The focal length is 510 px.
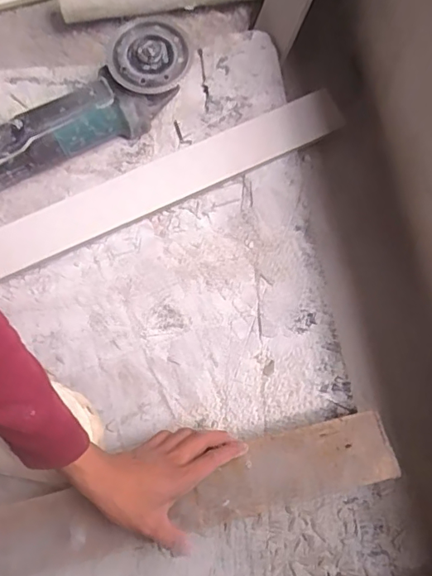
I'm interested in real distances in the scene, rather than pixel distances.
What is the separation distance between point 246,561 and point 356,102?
1.956ft

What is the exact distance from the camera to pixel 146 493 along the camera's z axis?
0.453 metres

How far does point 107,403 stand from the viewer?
588mm

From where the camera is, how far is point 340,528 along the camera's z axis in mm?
538

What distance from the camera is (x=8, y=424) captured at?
415 millimetres

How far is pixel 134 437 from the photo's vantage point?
57.4 cm

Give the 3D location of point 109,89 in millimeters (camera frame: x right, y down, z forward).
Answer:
(-124, -221, 648)

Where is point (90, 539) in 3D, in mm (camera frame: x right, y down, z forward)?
(-131, 262, 497)

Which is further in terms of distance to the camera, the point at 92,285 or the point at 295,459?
the point at 92,285

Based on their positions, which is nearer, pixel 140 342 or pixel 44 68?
pixel 140 342

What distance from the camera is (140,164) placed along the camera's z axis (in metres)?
0.692

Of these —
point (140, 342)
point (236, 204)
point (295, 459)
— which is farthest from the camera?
point (236, 204)

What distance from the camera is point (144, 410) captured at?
58.6 centimetres

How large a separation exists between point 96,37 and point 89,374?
0.470 m

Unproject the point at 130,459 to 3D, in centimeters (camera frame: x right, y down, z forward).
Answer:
(-8.4, 17.0, 48.0)

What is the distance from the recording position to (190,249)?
65.6 centimetres

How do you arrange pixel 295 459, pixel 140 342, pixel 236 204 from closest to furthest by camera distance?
pixel 295 459 → pixel 140 342 → pixel 236 204

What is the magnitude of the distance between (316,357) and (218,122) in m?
0.329

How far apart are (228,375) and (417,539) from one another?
0.933 feet

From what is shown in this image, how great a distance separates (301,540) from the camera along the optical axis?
20.99 inches

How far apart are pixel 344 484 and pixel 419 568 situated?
13.6cm

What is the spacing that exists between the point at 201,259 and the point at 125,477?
294 millimetres

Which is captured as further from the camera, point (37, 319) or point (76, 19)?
point (76, 19)
